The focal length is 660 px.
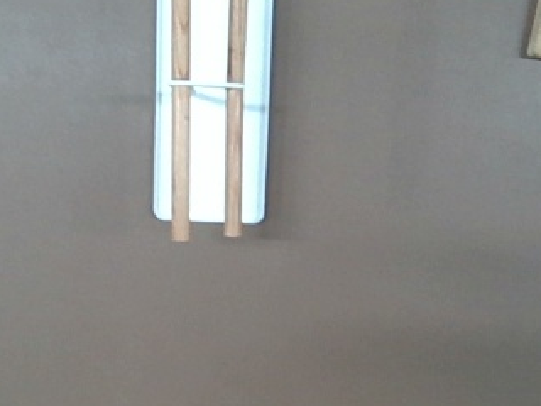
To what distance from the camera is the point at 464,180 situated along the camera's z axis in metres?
0.634

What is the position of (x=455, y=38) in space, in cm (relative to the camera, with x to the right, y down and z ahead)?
(16.6, -14.8, 62.2)

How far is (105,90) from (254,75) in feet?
0.466

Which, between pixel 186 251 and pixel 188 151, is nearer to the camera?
pixel 188 151

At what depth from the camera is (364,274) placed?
0.641 metres

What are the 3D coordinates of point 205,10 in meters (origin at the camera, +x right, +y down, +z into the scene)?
(-0.060, -0.174, 0.607)

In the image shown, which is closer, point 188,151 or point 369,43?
point 188,151

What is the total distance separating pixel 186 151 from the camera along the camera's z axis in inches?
19.82

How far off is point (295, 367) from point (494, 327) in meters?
0.198

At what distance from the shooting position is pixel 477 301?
25.41 inches

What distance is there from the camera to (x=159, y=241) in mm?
635

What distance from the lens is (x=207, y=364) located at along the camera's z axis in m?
0.647

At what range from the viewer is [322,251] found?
0.638 m

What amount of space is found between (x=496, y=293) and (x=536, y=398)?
11.6cm

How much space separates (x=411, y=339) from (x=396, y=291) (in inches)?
1.98

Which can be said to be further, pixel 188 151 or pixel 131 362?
pixel 131 362

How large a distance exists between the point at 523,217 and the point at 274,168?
0.239 meters

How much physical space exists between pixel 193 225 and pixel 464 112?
0.897ft

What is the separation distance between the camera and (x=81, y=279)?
0.637 metres

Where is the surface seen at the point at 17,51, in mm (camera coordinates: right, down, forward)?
(-240, -143, 614)

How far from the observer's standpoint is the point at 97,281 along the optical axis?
0.637 metres
